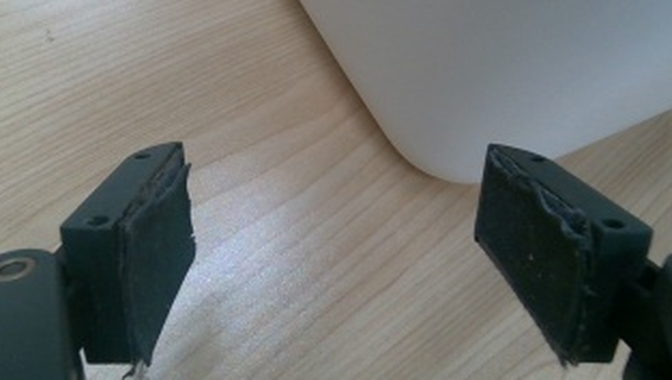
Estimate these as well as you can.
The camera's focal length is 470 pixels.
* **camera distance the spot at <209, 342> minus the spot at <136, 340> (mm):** 63
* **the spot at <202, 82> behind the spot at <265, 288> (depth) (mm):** 30
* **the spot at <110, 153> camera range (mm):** 159
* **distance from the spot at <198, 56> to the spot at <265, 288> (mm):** 99
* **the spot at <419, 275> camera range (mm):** 166
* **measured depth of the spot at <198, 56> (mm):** 186
